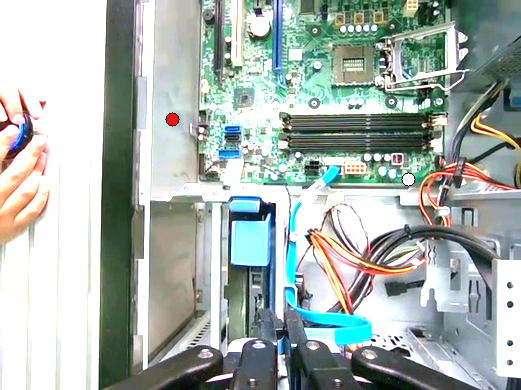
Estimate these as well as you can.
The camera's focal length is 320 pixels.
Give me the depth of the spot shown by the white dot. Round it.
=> 31 centimeters.
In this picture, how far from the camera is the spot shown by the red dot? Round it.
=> 28 centimeters.
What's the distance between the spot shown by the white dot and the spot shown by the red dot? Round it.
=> 23 centimeters.
